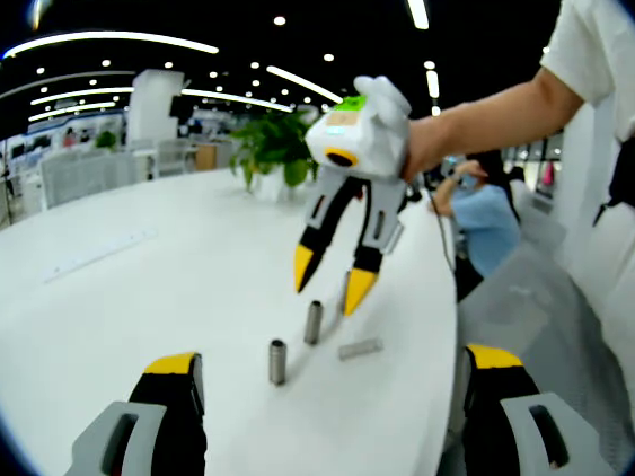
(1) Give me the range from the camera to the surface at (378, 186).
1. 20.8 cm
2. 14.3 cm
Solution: 1
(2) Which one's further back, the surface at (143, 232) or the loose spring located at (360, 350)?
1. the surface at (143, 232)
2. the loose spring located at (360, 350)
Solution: 1
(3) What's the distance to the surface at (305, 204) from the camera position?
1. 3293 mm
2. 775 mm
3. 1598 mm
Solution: 2
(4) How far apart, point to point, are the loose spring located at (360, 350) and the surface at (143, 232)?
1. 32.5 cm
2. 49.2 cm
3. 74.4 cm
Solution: 2
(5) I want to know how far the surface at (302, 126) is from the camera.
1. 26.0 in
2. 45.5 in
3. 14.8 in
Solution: 1
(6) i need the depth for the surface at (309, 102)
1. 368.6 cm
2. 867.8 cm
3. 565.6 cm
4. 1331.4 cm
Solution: 3
